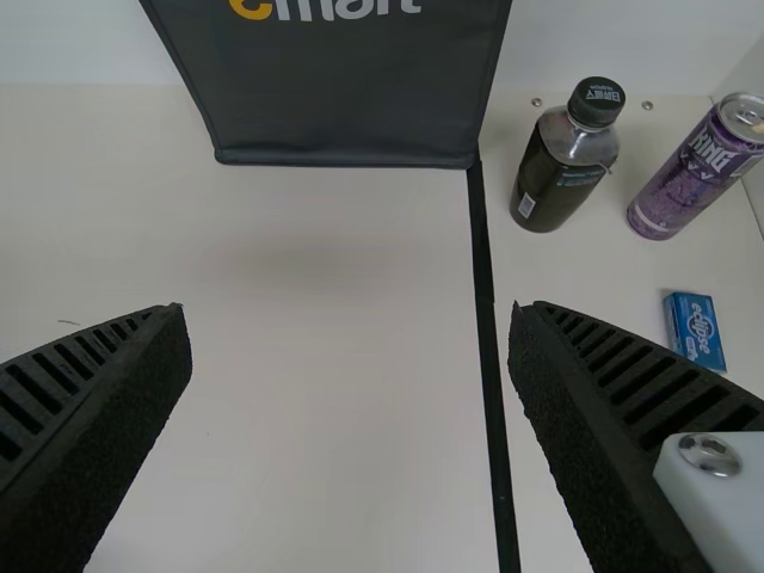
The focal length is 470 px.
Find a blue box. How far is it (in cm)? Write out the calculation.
Location: (696, 330)
Edge pixels: (669, 337), (718, 327)
Size in pixels = √((718 - 669)² + (337 - 327)²) = 50 px
Physical size ≈ 4.5 cm
Distance from the camera = focal length × physical size / size in pixels = 470 × 4.5 / 50 = 42.3 cm
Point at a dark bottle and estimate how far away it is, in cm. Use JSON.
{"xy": [567, 161], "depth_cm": 39.9}
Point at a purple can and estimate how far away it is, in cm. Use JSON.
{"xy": [698, 166], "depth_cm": 40.8}
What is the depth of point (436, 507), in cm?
39.3
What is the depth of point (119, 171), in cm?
53.5
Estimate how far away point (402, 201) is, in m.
0.523
